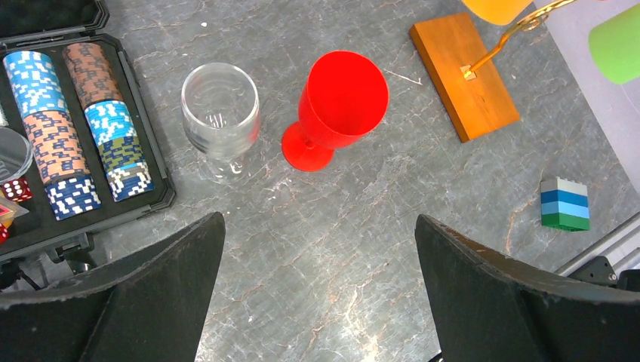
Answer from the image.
Would a 3.2 centimeters slot accommodate the red cup at (345, 92) widthwise?
no
distance from camera to the case?
34.5 centimeters
Tell me how far it is between the case at (45, 24) and the green cup at (614, 37).
63.7 centimeters
